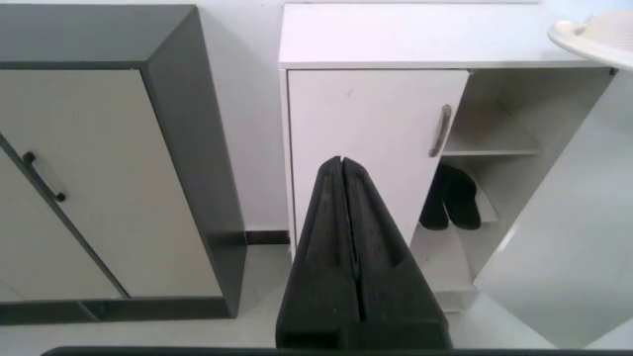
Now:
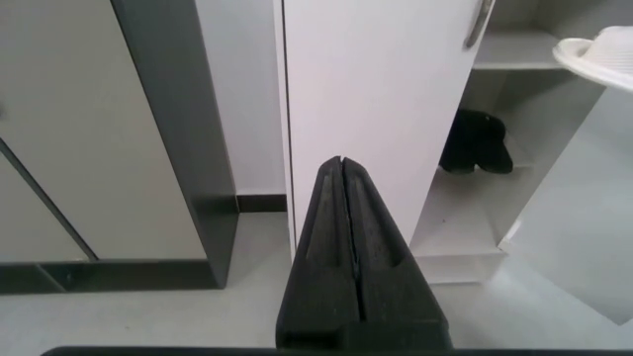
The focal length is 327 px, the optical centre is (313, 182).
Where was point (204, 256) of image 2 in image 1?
[218, 291]
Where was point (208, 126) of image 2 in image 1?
[223, 183]
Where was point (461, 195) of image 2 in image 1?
[443, 234]
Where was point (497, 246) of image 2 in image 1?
[472, 284]
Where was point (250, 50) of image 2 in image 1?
[260, 120]
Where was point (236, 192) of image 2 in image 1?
[245, 228]
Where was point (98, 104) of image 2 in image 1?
[143, 193]
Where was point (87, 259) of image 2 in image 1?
[121, 297]
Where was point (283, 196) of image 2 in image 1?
[286, 231]
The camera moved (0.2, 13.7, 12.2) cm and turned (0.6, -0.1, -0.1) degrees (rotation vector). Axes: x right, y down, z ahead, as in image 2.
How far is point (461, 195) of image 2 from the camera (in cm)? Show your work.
In image 1: (443, 234)
Lens distortion: small
Without the rotation = (443, 234) rotated by (-0.6, 0.1, 0.1) degrees = (444, 238)
Parallax in y = 238 - 195 = 43 px
Pixels from centre = 238 - 182 = 56 px
Depth = (focal length * move down - pixels from centre * move ahead) / parallax = (327 * 13.7 - 56 * 12.2) / 43 = (4479.9 - 683.2) / 43 = 3796.7 / 43 = 88.3 cm
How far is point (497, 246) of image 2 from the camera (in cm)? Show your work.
In image 1: (472, 284)
Lens distortion: small
Without the rotation = (472, 284) rotated by (-0.6, 0.1, 0.1) degrees = (473, 288)
Parallax in y = 288 - 246 = 42 px
Pixels from centre = 288 - 182 = 106 px
Depth = (focal length * move down - pixels from centre * move ahead) / parallax = (327 * 13.7 - 106 * 12.2) / 42 = (4479.9 - 1293.2) / 42 = 3186.7 / 42 = 75.9 cm
